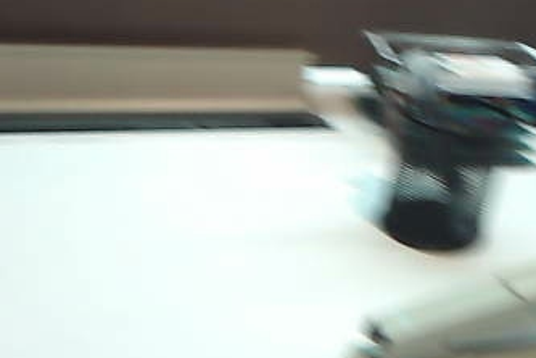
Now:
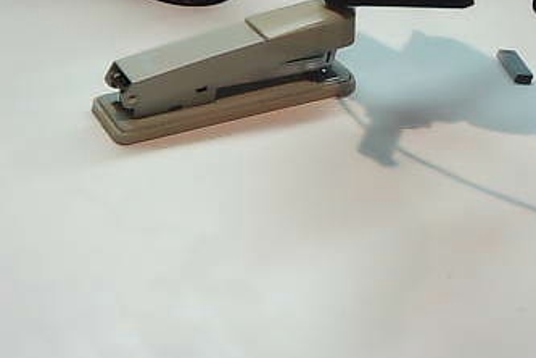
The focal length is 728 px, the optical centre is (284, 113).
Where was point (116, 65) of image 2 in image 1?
[373, 319]
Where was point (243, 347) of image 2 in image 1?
out of view
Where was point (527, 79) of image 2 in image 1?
out of view
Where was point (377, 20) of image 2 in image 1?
out of view
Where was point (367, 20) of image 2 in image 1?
out of view
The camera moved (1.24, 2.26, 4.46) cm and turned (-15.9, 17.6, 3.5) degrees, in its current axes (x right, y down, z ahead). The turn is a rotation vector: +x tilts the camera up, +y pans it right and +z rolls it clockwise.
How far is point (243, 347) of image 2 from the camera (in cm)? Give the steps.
Same point in image 1: out of view, so can't triangulate
Estimated depth ≈ 28.2 cm
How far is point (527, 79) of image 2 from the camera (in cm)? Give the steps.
Same point in image 1: out of view, so can't triangulate
Estimated depth ≈ 49.8 cm
